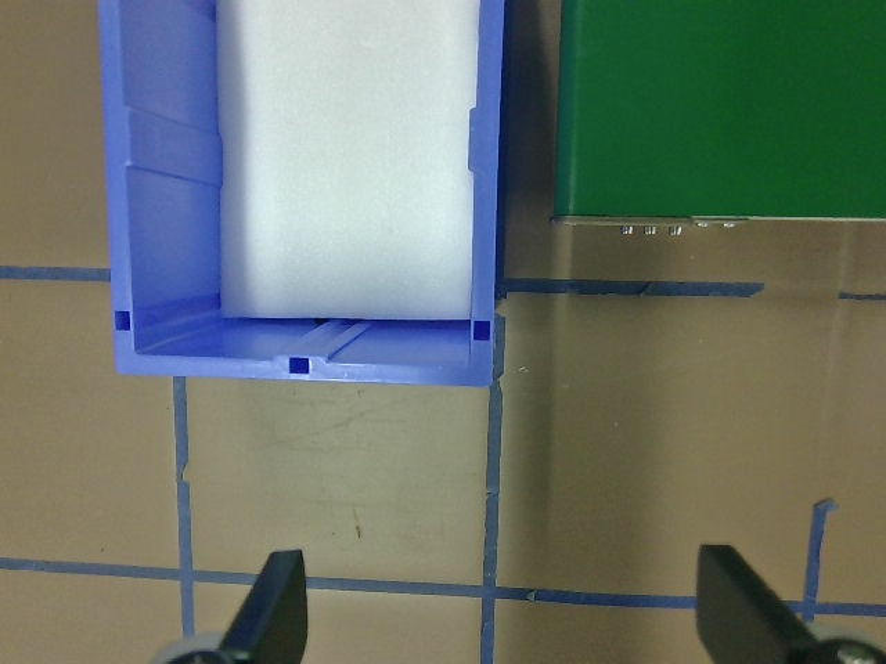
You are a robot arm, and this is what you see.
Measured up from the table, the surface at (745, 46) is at 6.9 centimeters.
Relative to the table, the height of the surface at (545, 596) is 0.0 centimeters.
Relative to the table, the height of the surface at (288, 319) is 2.7 centimeters.
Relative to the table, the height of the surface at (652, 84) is 7.0 centimeters.
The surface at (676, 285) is 0.0 centimeters above the table.
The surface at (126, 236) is 13.8 centimeters above the table.
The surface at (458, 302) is 3.5 centimeters above the table.
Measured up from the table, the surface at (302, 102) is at 3.2 centimeters.
